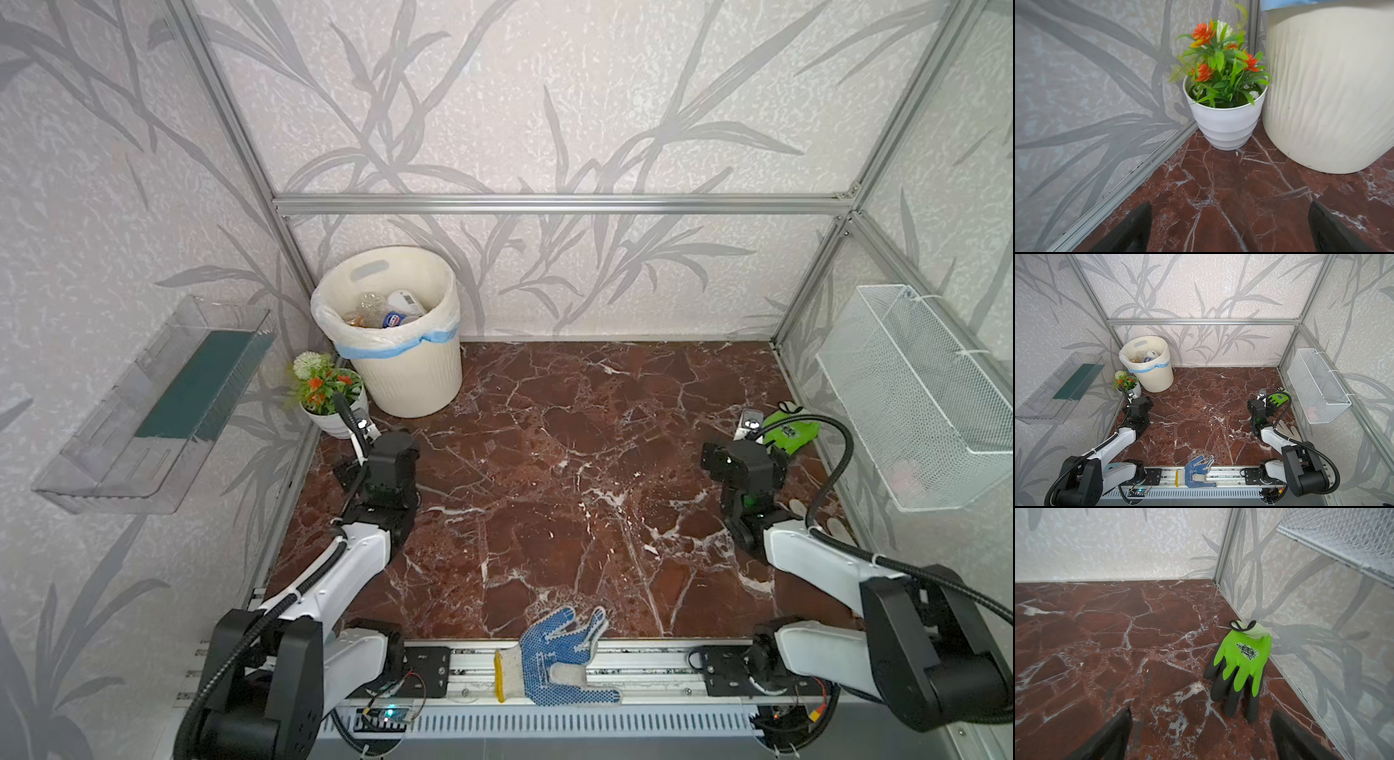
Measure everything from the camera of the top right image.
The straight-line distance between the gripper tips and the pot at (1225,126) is 6.0 inches.
